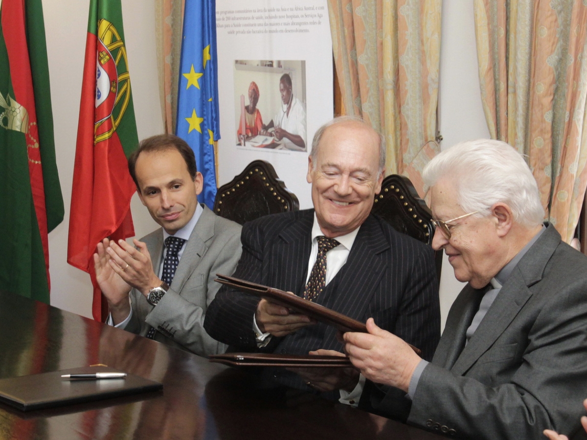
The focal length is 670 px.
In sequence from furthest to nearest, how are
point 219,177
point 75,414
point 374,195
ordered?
point 219,177 > point 374,195 > point 75,414

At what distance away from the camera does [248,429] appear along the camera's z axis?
1.43 m

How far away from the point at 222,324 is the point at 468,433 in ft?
3.18

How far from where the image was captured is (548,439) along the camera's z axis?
1.46 m

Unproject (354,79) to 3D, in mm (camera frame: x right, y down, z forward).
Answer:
(374, -854, 4060)

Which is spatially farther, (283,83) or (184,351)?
(283,83)

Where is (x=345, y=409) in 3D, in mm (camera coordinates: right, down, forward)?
(121, 446, 1562)

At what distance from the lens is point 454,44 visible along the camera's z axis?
3700mm

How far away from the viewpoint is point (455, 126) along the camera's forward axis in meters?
3.76

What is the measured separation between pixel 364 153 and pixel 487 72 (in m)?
1.40

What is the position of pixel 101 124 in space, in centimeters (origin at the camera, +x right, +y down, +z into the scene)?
(-117, -58, 408)

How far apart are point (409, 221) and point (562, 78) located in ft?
4.25

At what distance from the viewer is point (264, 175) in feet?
9.95

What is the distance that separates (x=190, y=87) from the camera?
4.38 metres

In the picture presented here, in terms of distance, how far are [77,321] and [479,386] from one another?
1.50m

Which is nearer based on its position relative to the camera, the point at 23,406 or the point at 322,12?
the point at 23,406

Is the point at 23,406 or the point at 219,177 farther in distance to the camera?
the point at 219,177

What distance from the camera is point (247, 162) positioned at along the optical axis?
491 centimetres

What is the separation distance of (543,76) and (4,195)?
123 inches

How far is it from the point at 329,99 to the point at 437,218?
266 cm

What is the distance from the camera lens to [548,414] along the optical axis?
4.85 feet

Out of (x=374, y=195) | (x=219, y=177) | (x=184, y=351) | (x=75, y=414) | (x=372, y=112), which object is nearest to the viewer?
(x=75, y=414)

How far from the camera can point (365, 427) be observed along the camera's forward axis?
1.46 meters
